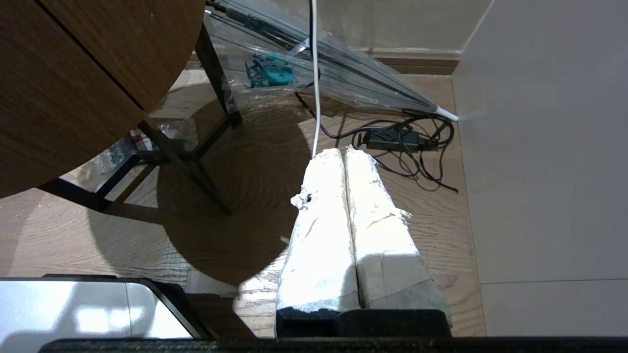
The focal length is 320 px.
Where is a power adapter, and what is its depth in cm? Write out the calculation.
Pixel: (384, 138)
Endpoints: (364, 138), (431, 140)
Size in pixels = sqrt((431 - 364)^2 + (140 - 138)^2) = 67 px
True size ≈ 12.3 cm
Depth = focal length * true size / size in pixels = 320 * 12.3 / 67 = 58.7 cm
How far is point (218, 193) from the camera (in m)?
0.545
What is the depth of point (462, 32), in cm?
55.5
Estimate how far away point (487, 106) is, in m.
0.462
